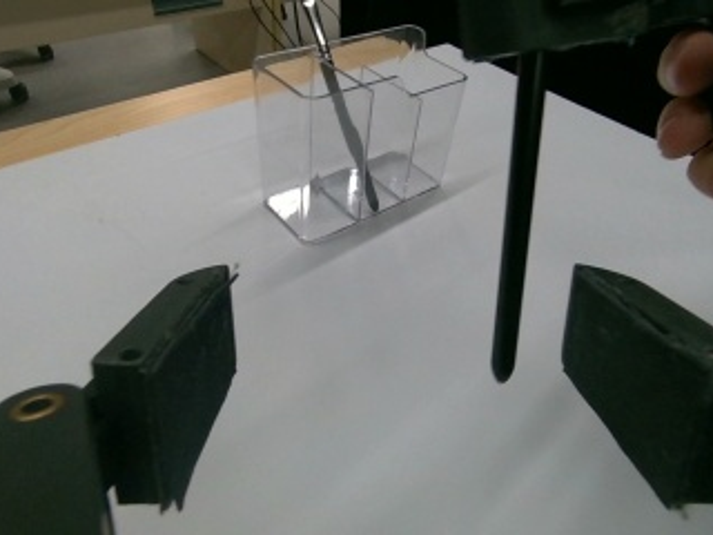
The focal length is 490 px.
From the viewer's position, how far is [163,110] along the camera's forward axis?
0.462 m

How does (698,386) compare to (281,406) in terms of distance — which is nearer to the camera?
(698,386)

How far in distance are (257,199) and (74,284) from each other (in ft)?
0.421

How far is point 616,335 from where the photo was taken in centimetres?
8.4

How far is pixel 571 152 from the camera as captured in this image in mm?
422

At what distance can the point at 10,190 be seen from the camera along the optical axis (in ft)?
1.077

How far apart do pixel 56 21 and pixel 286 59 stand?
1245mm

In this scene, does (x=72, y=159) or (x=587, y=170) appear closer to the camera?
(x=72, y=159)

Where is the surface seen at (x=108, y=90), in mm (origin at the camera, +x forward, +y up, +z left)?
(1649, 612, 858)

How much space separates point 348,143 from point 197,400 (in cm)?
21.7

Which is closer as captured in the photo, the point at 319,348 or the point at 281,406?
the point at 281,406

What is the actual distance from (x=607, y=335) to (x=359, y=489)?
15.3cm

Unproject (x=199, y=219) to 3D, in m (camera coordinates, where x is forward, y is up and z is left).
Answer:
(0.323, 0.032, 0.106)

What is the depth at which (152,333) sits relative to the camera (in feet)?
0.243

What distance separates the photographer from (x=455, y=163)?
39.5cm

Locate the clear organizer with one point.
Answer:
(362, 125)

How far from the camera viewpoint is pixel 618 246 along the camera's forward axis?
0.336 meters

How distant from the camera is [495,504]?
20.7cm
